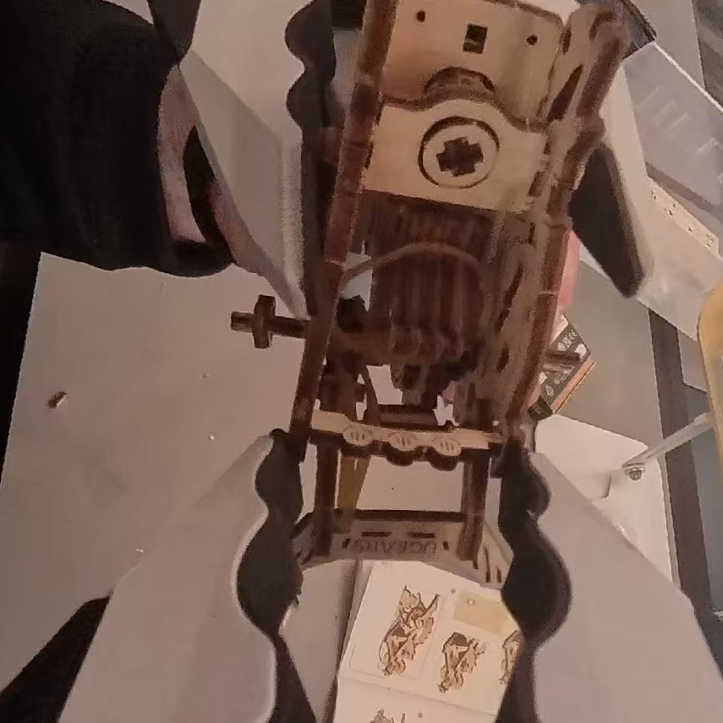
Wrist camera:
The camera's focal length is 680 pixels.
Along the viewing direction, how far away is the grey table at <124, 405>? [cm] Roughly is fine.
43 cm.
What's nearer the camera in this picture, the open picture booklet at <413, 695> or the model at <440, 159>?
The model.
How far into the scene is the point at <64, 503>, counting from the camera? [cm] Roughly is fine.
38 cm.
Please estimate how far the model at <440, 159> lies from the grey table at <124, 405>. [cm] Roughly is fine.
35 cm.
